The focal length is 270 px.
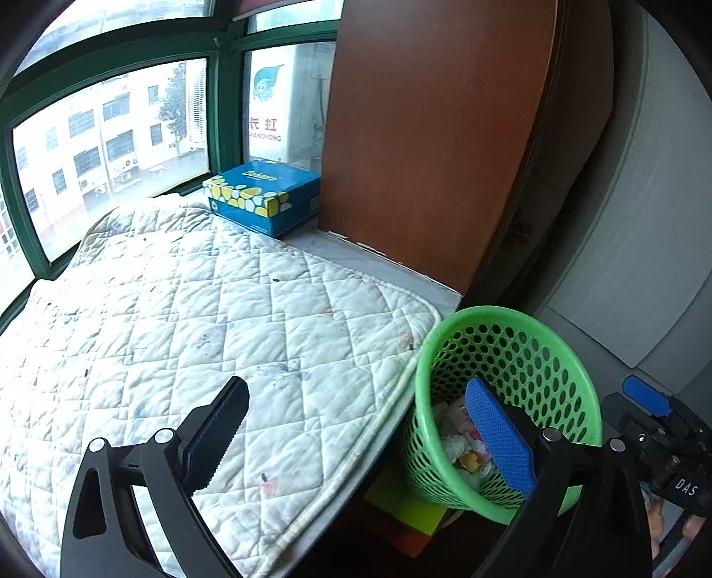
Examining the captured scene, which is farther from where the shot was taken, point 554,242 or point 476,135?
point 554,242

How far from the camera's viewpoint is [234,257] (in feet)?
1.394

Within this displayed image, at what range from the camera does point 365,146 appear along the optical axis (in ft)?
1.202

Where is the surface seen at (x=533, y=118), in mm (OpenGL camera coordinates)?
(211, 218, -216)

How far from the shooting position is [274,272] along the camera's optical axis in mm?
409

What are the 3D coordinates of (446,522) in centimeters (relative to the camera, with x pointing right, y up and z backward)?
(15.5, -37.4, -33.5)

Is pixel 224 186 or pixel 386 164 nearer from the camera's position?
pixel 386 164

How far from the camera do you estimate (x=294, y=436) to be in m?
0.244

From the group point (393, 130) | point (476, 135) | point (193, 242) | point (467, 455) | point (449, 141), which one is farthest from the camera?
point (193, 242)

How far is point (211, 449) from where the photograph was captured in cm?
7.3

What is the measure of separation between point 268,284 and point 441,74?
0.384 metres

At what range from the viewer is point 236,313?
34.6 cm

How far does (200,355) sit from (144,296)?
171 millimetres

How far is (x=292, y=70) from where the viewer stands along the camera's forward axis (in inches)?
25.70

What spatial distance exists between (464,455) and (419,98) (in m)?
0.520

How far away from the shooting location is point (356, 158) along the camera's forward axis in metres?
0.386

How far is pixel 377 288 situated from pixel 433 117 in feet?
0.850
